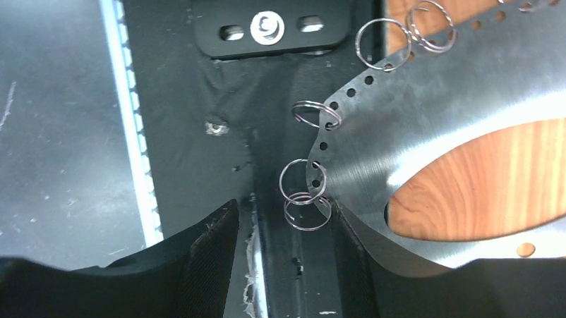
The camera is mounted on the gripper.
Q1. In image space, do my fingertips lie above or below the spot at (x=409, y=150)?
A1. below

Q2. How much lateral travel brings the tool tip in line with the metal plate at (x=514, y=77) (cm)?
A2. 9.9 cm to the right

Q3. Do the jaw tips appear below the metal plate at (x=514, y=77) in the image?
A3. yes

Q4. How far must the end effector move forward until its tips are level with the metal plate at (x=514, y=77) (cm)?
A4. 3.1 cm

